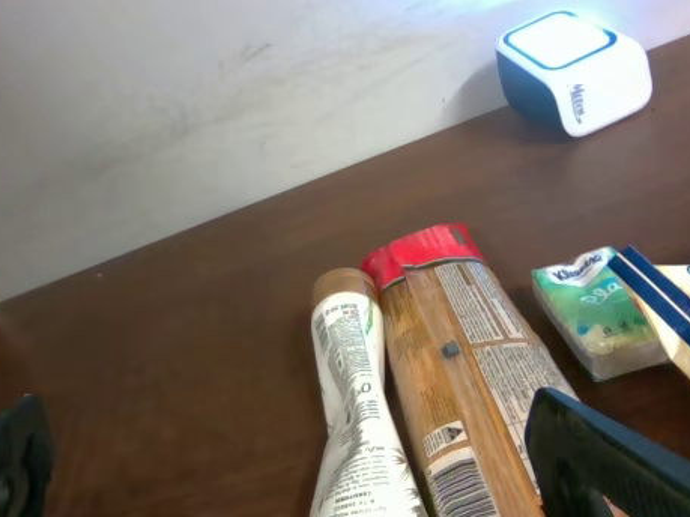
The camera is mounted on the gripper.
If the white barcode scanner were knocked straight sideways toward the closer of the photo's left and right edges, which edge would it head for, right or left? -> Right
To group a napkin with the white barcode scanner, which side of the photo, right or left, should it be placed on? -> Right
Is pulling the cream tube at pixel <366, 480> to the right in the photo a way to move it away from the teal packet at pixel <596, 314>? -> No
Which way should I push the cream tube to get it farther from the teal packet at pixel <596, 314>: right or left, from the camera's view? -> Left
Towing the teal packet at pixel <596, 314> and the white barcode scanner away from the lens together, is the teal packet at pixel <596, 314> the trailing one? -> Yes
If pixels are streamed from the bottom row upward, does the white barcode scanner arrive after the cream tube? -> Yes
